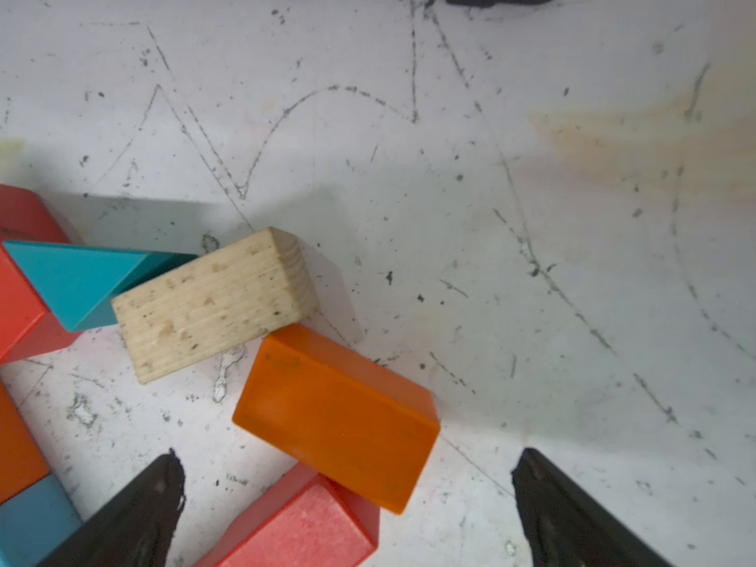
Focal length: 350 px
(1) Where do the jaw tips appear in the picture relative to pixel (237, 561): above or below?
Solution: above
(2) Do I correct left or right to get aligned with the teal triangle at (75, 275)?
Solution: left
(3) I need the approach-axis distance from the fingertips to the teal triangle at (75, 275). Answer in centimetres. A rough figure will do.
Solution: 4 centimetres
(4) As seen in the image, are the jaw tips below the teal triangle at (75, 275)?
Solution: yes
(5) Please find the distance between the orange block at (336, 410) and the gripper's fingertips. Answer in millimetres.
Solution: 18 millimetres
